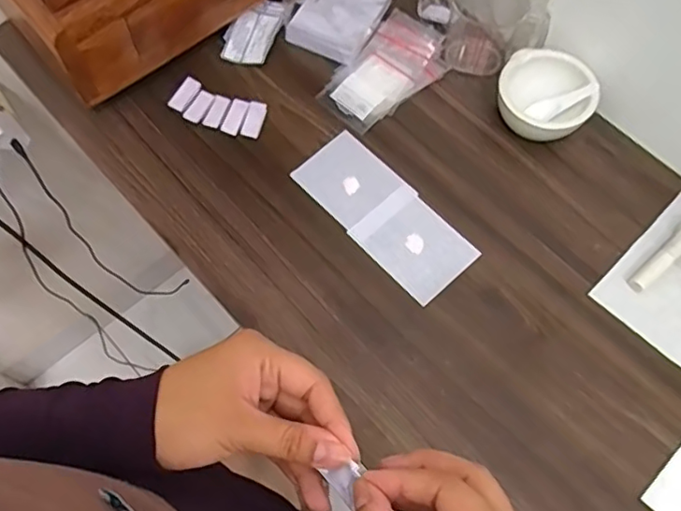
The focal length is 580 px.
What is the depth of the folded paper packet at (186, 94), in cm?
64.7
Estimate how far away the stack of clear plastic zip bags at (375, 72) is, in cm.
64.8
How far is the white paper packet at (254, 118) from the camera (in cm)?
63.7
